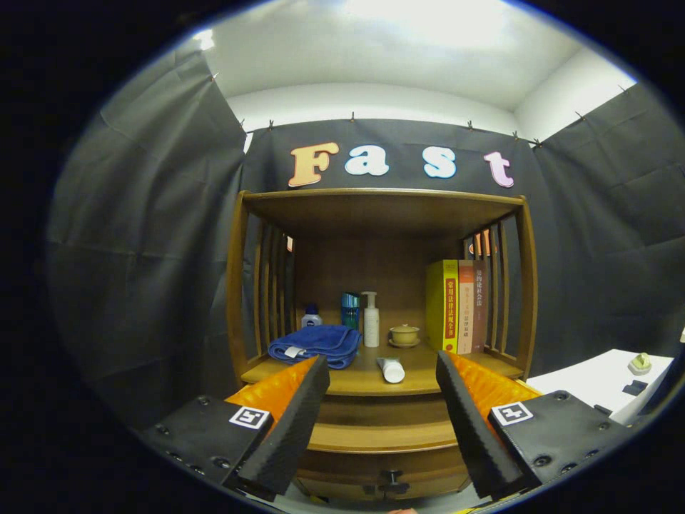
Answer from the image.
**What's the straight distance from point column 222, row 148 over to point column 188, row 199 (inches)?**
Just about 21 inches.

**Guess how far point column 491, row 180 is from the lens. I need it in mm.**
Approximately 1214 millimeters.

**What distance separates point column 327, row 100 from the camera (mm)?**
The depth is 1715 millimeters.

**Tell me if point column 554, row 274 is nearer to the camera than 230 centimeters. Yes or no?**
yes

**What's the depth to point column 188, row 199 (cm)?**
I'd say 98 centimeters.

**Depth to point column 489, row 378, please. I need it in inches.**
It's 4 inches away.

